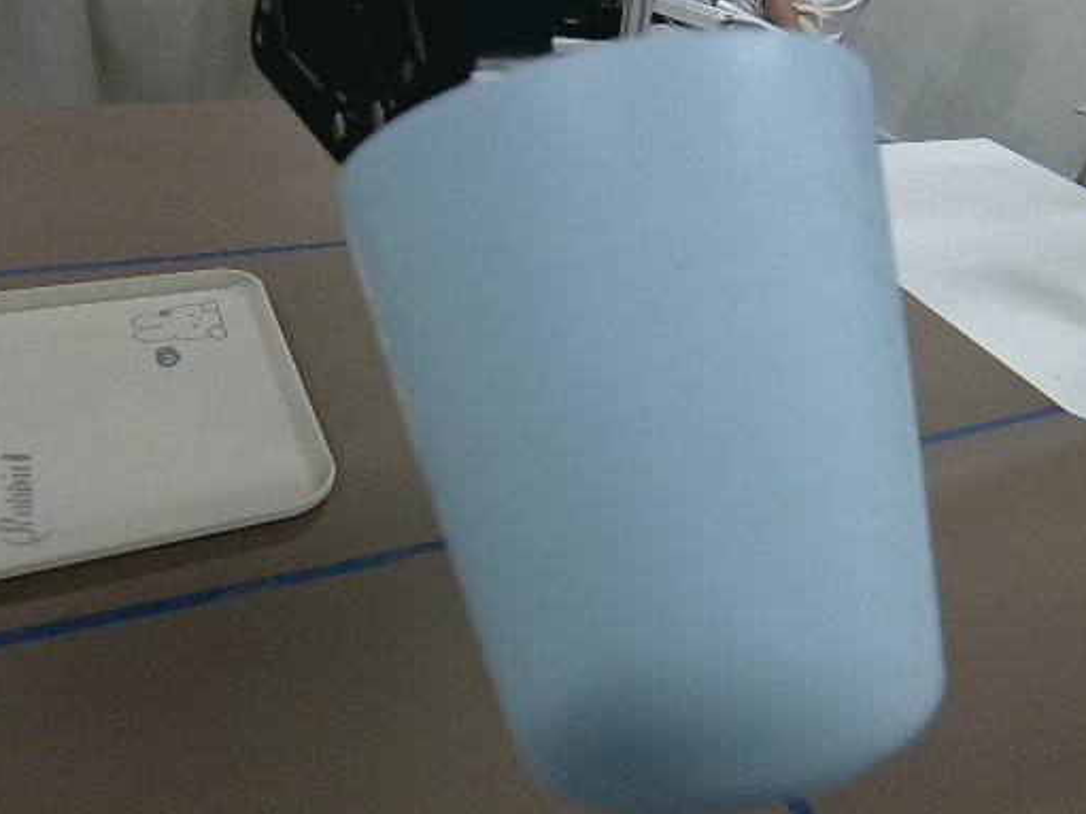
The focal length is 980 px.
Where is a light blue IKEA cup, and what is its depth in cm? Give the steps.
Pixel: (623, 243)
Endpoints: (591, 49), (700, 811)
Apparent span = √((700 - 591)² + (811 - 49)²) = 770 px
Physical span ≈ 11.9 cm
Distance from the camera = focal length · physical span / apparent span = 980 · 11.9 / 770 = 15.1 cm
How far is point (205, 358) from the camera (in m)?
0.718
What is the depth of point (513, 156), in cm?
14.5
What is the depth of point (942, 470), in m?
0.698
